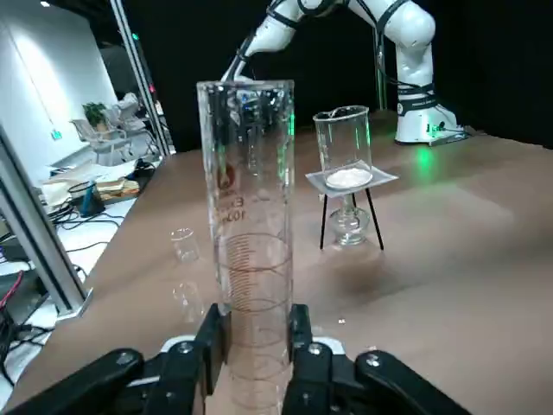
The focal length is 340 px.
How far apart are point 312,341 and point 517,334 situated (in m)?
0.410

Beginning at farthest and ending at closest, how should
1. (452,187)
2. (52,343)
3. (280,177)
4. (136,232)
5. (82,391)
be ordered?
1. (136,232)
2. (452,187)
3. (52,343)
4. (280,177)
5. (82,391)

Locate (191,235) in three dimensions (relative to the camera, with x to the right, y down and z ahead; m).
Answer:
(-0.178, 0.048, 0.689)

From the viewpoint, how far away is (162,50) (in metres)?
1.473

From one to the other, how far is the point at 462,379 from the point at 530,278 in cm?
21.5

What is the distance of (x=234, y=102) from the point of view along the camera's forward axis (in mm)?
106

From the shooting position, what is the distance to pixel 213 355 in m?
0.121

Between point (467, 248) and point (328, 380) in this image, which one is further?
point (467, 248)

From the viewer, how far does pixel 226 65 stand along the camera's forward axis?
5.057ft

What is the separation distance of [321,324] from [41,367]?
1.389ft

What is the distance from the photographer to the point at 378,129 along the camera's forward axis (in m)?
1.390

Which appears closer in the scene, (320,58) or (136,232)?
(136,232)

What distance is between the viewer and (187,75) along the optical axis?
153.4 centimetres

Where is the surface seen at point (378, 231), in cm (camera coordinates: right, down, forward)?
(18.2, 3.5, 61.2)

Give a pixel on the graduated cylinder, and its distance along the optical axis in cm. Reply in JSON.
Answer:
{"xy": [246, 216], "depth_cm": 12.0}

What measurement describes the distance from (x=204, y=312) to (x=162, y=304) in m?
0.092

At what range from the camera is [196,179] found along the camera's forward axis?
4.014ft

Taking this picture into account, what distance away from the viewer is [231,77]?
1.186 metres
